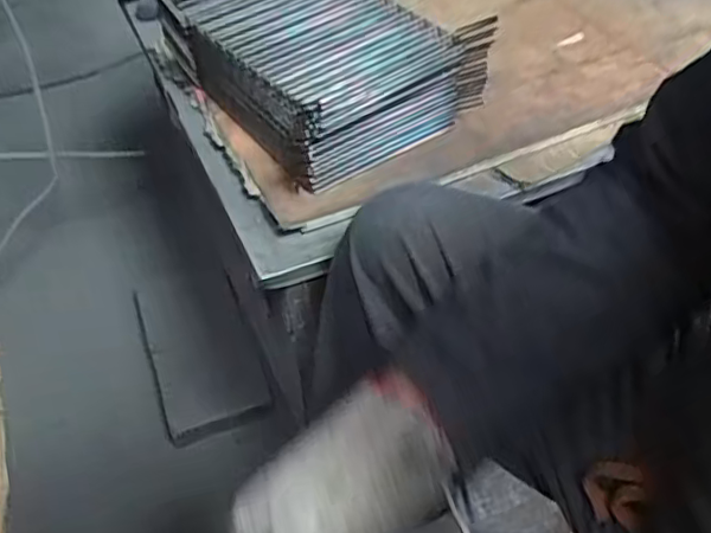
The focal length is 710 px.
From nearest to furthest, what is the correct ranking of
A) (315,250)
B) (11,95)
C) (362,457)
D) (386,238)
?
(362,457) < (386,238) < (315,250) < (11,95)

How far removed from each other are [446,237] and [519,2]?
0.520 m

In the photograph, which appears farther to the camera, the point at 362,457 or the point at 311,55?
the point at 311,55

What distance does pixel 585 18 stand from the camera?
92.0 centimetres

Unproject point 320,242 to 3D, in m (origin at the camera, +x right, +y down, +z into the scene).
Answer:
(-0.033, -0.023, 0.672)

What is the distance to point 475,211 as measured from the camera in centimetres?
56.6

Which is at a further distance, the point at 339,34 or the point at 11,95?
the point at 11,95

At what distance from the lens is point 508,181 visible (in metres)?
0.726

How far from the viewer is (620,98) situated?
0.798 m

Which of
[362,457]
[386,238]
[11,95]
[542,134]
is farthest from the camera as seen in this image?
[11,95]

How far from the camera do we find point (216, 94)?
768mm

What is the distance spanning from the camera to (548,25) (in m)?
0.897

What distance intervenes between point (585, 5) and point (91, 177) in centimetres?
77.3

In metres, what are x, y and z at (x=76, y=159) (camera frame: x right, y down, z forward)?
(-0.416, -0.160, 1.083)

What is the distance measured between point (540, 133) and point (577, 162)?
0.058 m

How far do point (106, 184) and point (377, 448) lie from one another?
36.86 inches

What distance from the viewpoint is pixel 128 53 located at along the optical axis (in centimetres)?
156.4

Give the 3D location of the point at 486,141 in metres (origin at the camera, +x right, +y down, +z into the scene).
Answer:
(0.141, -0.134, 0.763)

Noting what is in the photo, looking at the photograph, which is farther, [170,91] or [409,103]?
[170,91]

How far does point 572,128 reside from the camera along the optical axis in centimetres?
77.2

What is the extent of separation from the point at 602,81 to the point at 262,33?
1.291 ft

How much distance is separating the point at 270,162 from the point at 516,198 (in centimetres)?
24.9

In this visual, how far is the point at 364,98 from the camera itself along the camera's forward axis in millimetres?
683
